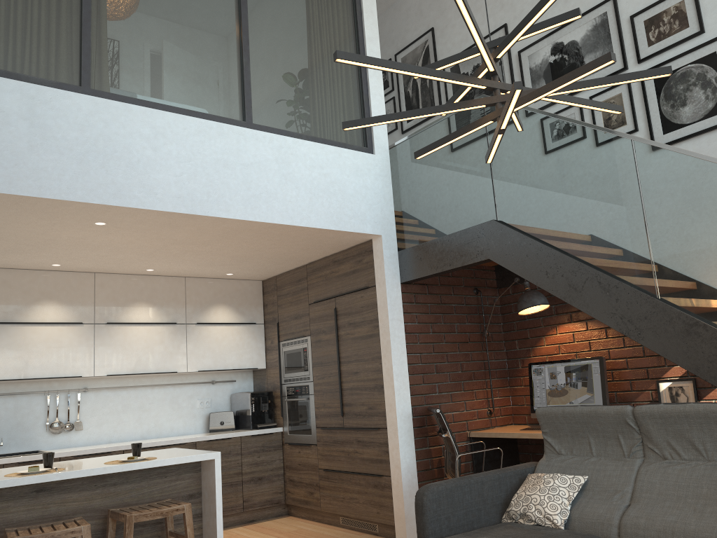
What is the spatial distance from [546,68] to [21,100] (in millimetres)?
4173

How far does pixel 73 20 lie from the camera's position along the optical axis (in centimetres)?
397

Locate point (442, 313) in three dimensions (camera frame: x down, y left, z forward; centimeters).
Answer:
(38, -72, 536)

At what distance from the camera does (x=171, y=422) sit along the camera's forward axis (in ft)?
20.3

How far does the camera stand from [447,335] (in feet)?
17.5

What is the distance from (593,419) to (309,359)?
118 inches

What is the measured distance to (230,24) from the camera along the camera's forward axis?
15.4 ft

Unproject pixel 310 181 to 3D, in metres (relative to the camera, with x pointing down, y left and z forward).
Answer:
(-0.67, 0.37, 4.78)

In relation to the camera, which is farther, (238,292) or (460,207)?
(238,292)

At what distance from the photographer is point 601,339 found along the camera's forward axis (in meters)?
4.97

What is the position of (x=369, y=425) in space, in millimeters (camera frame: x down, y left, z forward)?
(1288, -89, 5109)

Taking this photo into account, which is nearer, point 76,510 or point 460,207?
point 76,510

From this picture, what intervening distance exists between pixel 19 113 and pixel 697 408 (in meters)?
4.01

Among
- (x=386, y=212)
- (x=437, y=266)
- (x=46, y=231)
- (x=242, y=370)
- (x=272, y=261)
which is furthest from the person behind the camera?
(x=242, y=370)

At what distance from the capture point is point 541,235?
4.08 meters

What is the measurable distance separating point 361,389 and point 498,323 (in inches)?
58.5

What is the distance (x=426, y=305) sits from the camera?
5253mm

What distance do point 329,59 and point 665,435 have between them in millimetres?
3771

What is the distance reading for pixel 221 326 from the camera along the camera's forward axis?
20.8 ft

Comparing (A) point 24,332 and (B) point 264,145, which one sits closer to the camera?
(B) point 264,145

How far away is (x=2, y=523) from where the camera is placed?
337 centimetres

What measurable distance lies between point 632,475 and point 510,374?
8.01 feet

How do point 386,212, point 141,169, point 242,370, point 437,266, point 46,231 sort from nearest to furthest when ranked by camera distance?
point 141,169
point 46,231
point 437,266
point 386,212
point 242,370
